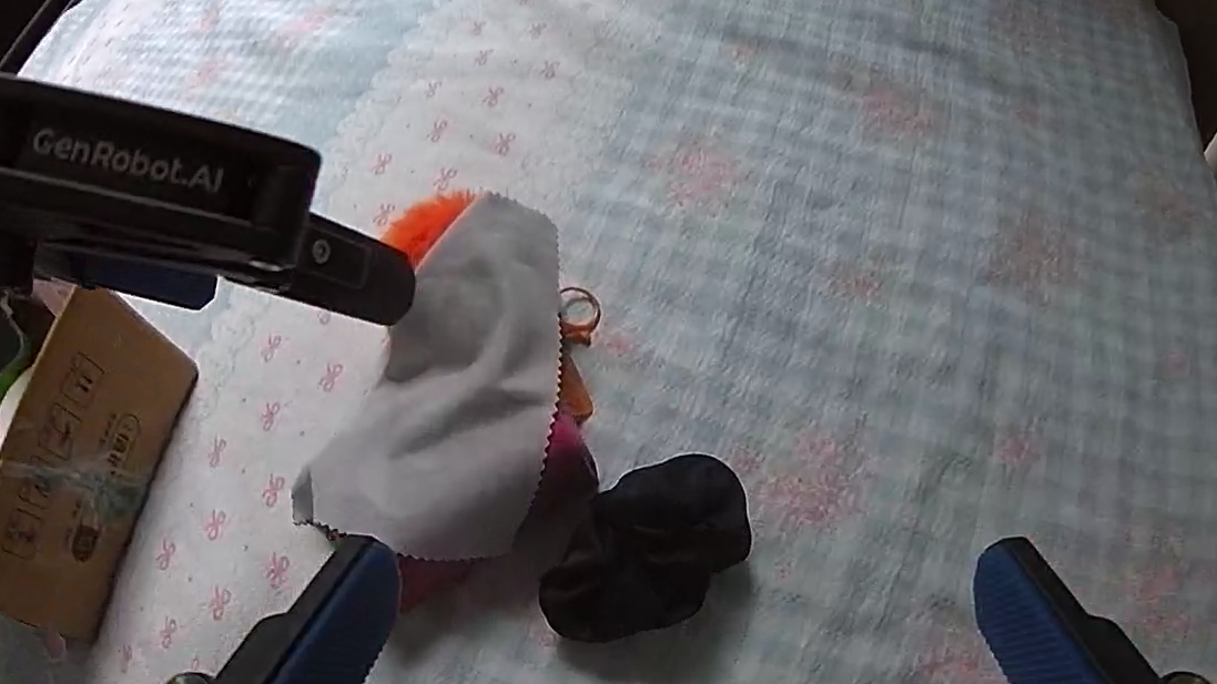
Operator: the black sock, width
[1] 2 inches [2] 3 inches [3] 1 inch
Robot: 1
Operator: What's the depth of the black sock in this frame?
[1] 1 inch [2] 4 inches [3] 8 inches [4] 2 inches
Robot: 3
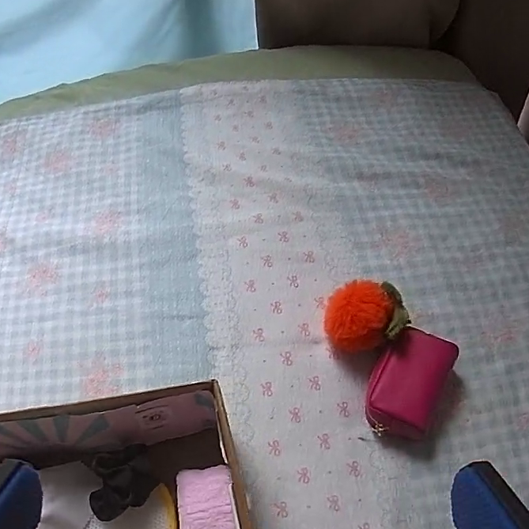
Operator: What's the depth of the pink fluffy roll in this frame?
[1] 61 inches [2] 30 inches [3] 15 inches
Robot: 3
